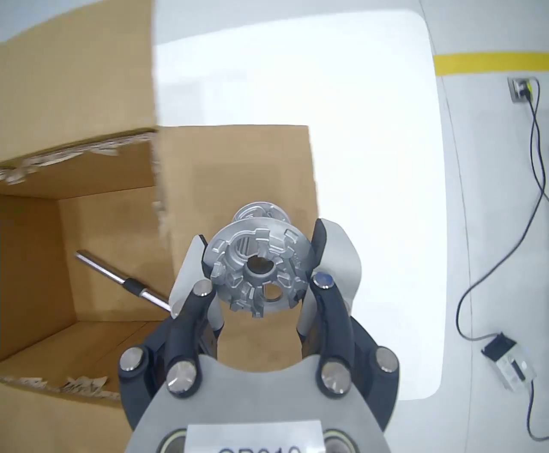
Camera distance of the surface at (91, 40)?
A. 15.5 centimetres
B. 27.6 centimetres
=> A
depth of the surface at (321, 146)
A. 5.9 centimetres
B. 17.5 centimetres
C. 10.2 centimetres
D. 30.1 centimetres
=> D
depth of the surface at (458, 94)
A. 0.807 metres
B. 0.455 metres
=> A
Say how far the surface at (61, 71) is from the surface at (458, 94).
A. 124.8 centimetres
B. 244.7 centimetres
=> A
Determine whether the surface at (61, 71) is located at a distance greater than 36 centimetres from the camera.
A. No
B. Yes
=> A
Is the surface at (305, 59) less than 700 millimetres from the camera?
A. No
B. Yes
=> B
